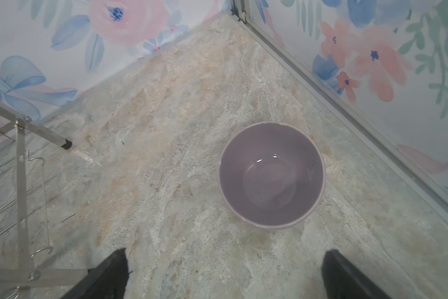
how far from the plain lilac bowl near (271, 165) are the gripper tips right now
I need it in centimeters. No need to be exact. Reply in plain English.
Approximately 19cm.
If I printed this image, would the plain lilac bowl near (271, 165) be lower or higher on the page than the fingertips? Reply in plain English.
The plain lilac bowl near (271, 165) is higher in the image.
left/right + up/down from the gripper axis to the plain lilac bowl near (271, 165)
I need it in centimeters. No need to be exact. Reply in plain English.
Move 6cm right and 7cm down.
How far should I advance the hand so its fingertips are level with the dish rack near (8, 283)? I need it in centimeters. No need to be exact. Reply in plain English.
Approx. 5cm.
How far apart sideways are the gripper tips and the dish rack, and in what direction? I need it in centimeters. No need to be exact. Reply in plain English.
About 20cm left, I think.
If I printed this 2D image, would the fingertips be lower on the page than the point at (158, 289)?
No.
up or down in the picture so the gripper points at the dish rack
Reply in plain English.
Move down in the image.
